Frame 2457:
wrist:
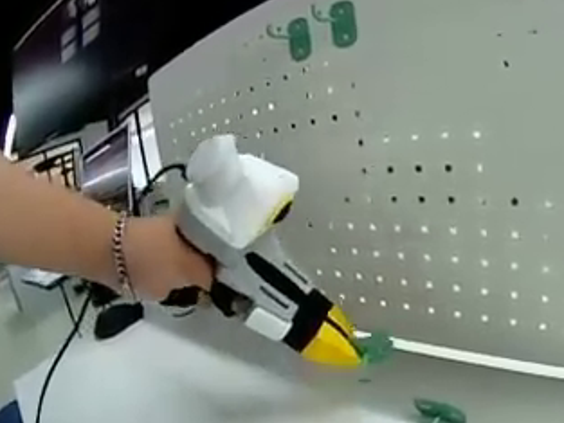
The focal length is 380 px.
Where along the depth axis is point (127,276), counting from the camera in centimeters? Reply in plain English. Its depth is about 27.9 cm.
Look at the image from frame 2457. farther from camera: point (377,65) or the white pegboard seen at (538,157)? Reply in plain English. Point (377,65), I'd say.
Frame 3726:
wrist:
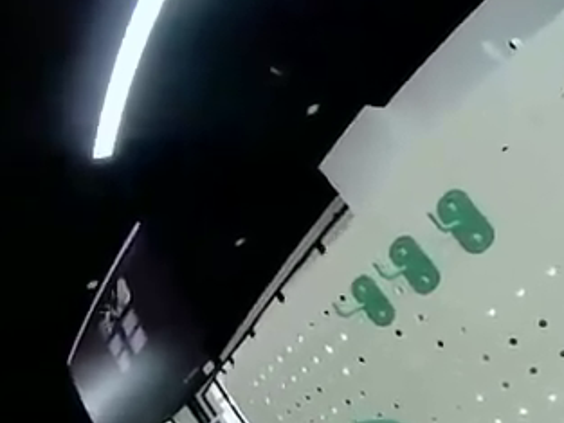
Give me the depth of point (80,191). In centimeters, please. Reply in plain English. The camera is 240.2 cm from point (80,191).
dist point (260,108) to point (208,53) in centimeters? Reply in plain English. About 63.2 cm, straight-line.
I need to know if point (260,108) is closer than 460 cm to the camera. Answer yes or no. yes
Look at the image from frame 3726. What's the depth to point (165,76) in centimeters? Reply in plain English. The depth is 230.4 cm.
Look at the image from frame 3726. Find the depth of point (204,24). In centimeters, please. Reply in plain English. Roughly 214.3 cm.
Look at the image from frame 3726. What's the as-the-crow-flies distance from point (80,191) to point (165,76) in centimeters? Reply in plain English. Roughly 93.5 cm in a straight line.
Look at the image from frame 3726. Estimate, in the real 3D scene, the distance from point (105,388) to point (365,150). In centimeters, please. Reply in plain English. It comes to 259.3 cm.
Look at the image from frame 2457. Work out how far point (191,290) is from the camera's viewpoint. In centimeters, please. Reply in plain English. Its depth is about 31.4 cm.
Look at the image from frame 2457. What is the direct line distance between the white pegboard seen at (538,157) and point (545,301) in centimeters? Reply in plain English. Roughly 11.5 cm.
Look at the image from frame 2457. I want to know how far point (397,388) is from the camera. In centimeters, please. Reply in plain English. It's about 29.4 cm away.
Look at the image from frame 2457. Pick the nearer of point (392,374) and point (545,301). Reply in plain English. Looks like point (545,301).
